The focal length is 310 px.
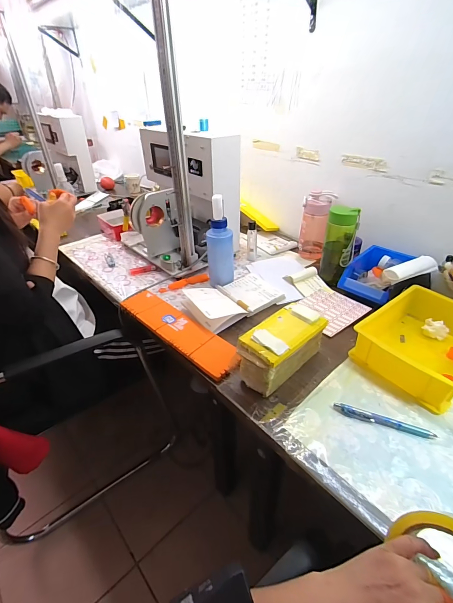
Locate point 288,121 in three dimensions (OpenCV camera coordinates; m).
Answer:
(0.179, -0.520, 0.883)

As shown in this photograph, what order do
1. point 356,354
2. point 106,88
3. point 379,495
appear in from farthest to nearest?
point 106,88 > point 356,354 > point 379,495

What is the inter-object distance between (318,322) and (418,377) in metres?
0.17

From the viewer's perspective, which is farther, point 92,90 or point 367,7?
point 92,90

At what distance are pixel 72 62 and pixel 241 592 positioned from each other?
2.22 m

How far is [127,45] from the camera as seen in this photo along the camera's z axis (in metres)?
1.25

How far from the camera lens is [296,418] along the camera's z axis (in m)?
0.48

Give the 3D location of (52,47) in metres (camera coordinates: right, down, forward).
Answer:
(-0.922, -1.348, 1.621)

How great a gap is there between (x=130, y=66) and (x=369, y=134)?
1.11 metres

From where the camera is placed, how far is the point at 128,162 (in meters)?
1.62

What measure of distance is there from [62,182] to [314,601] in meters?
1.54

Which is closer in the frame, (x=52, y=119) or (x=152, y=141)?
(x=152, y=141)

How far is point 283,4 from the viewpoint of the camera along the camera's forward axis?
0.78 m

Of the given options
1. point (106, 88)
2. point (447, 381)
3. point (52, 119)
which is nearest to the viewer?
point (447, 381)

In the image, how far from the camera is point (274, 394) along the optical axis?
52.0cm

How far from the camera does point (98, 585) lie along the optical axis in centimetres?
81.2

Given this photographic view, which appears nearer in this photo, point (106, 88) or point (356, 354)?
point (356, 354)

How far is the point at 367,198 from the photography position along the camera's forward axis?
809 mm

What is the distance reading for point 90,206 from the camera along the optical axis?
1353 millimetres

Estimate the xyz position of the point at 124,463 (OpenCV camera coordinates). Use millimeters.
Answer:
(-361, 575, 1082)

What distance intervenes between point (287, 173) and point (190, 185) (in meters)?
0.33

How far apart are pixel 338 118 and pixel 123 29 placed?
1.04 metres

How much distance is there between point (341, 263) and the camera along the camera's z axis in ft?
2.46
